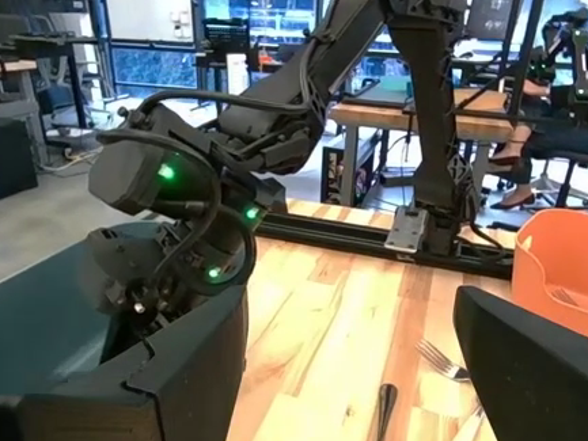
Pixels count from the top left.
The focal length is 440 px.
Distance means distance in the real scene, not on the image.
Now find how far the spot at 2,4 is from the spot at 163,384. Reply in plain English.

That's roughly 431.3cm.

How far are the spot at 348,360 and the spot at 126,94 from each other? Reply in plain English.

520.6cm or so.

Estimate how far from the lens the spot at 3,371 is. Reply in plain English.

Looks like 38.8cm.

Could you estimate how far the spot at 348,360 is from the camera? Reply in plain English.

Looks like 47.6cm.

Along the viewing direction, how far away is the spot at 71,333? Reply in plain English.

About 45.3cm.

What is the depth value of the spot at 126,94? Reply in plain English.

That's 504.4cm.

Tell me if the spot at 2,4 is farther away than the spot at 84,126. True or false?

false

